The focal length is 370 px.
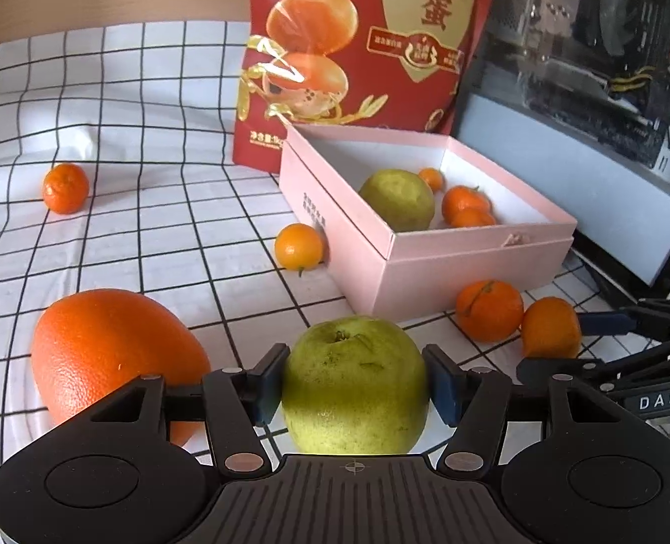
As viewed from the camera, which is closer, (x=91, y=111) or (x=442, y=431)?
(x=442, y=431)

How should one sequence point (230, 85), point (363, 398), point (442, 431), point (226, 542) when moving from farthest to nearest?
point (230, 85)
point (442, 431)
point (363, 398)
point (226, 542)

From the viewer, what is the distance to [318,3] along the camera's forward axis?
28.8 cm

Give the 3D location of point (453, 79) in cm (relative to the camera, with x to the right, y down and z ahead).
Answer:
(12.9, -21.2, 35.8)

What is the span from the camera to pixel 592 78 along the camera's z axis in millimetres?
298

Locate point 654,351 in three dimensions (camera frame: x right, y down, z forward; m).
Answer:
(0.158, 0.042, 0.132)

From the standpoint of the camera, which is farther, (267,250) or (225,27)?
(225,27)

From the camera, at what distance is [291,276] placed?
0.257 meters

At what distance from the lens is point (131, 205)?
299mm

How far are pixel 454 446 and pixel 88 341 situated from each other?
0.115 m

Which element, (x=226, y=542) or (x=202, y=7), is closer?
(x=226, y=542)

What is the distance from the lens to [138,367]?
11.0cm

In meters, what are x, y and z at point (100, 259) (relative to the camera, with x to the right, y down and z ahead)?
(-0.173, -0.008, 0.235)

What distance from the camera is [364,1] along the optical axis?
29.1 cm

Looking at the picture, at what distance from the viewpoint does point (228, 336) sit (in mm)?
205

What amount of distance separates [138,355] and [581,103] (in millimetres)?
474

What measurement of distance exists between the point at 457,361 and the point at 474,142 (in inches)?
12.73

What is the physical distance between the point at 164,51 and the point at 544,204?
0.422 meters

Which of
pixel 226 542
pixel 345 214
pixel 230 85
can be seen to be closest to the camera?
pixel 226 542

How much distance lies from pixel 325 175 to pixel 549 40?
33.1cm

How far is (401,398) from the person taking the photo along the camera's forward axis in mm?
109

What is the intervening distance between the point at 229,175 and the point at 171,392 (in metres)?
0.322

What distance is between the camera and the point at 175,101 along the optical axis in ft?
1.190
